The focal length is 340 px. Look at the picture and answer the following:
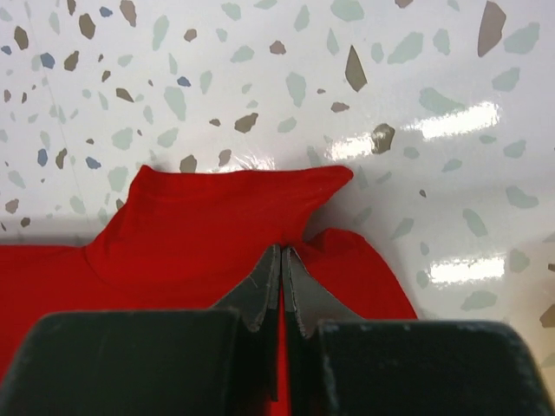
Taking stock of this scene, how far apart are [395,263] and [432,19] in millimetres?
147

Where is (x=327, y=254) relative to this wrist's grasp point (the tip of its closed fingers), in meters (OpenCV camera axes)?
(0.028, 0.007, 0.062)

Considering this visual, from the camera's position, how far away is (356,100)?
0.694 ft

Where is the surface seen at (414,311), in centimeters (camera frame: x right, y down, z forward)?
(8.4, 6.3, 21.9)

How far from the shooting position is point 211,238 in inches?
9.55

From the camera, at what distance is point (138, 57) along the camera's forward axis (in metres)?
0.252

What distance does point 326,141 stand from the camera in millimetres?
222

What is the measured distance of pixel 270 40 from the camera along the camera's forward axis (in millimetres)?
221

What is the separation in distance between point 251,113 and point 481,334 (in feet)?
0.724

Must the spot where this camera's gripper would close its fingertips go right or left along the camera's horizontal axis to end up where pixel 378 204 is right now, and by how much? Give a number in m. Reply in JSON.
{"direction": "right", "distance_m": 0.062}

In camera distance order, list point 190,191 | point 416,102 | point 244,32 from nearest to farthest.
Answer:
point 416,102, point 244,32, point 190,191

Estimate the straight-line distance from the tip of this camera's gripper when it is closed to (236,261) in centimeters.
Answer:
9.8

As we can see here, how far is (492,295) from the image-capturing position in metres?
0.207

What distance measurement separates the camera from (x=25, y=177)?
0.308 metres

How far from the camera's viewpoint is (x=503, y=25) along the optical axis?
182 millimetres

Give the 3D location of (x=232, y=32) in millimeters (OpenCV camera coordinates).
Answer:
(-35, -121, 227)

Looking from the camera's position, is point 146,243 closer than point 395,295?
No

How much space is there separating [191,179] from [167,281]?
0.080 m

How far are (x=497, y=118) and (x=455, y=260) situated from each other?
86mm

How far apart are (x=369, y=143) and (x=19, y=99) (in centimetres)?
30.1

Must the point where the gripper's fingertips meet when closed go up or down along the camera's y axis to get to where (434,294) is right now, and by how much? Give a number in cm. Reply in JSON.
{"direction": "down", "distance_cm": 3.4}

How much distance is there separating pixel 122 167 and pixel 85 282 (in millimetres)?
104

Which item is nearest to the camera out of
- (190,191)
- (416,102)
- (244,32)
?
(416,102)

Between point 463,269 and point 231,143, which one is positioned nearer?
point 463,269

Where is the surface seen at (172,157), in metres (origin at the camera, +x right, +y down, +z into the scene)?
(-0.085, -0.042, 0.258)

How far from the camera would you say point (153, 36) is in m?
0.245
